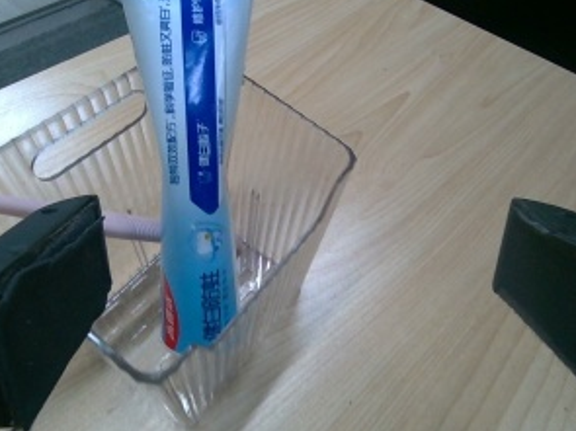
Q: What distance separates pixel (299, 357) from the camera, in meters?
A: 0.220 m
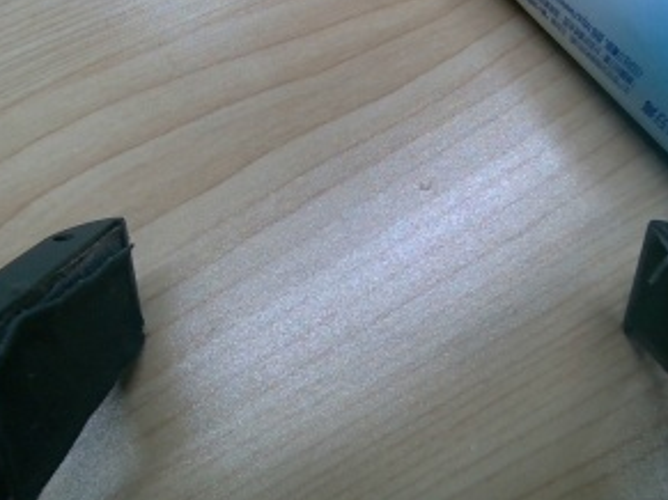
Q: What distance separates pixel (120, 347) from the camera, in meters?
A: 0.081 m
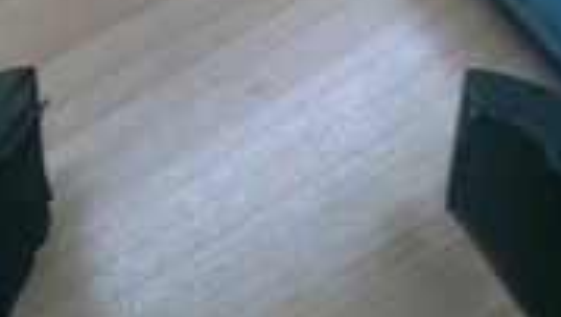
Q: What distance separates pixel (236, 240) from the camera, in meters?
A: 0.117 m
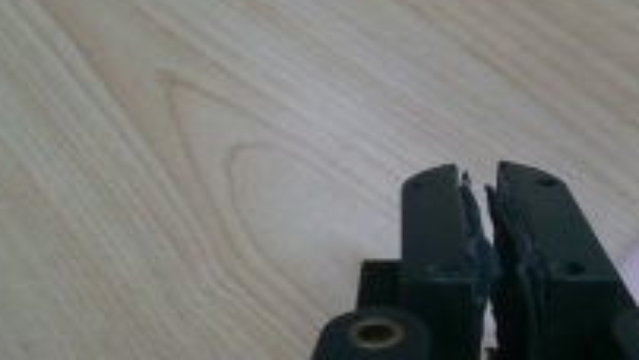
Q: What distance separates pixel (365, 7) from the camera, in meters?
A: 0.178 m
